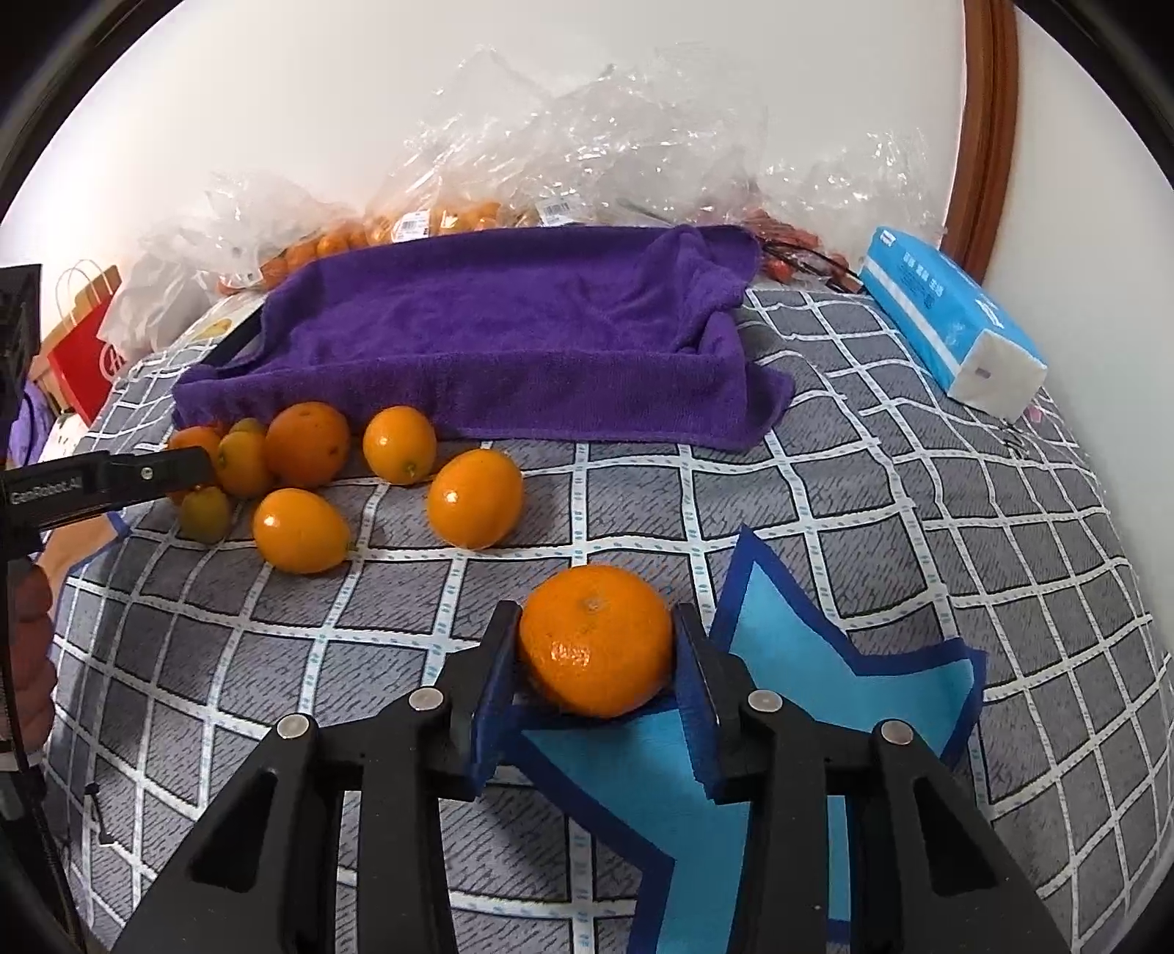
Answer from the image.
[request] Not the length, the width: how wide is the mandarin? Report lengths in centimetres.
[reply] around 3.7 centimetres
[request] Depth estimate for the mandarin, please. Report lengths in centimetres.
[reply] around 9.8 centimetres
